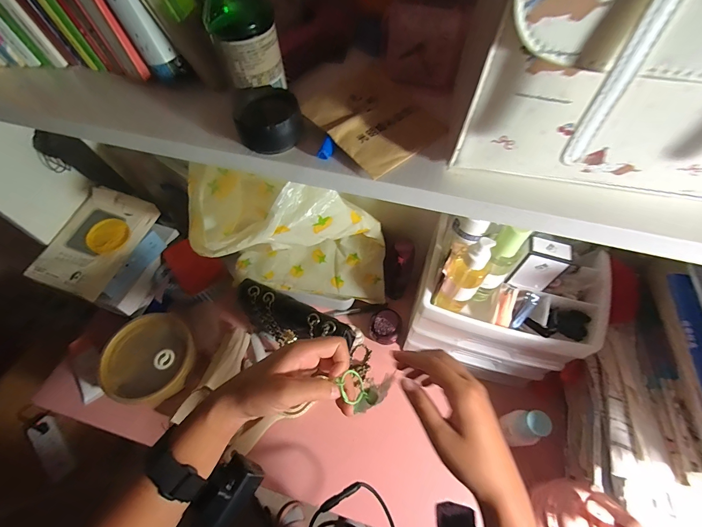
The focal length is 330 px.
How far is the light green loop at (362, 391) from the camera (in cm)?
31.1
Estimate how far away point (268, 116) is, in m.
0.223
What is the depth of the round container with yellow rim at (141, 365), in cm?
61.5
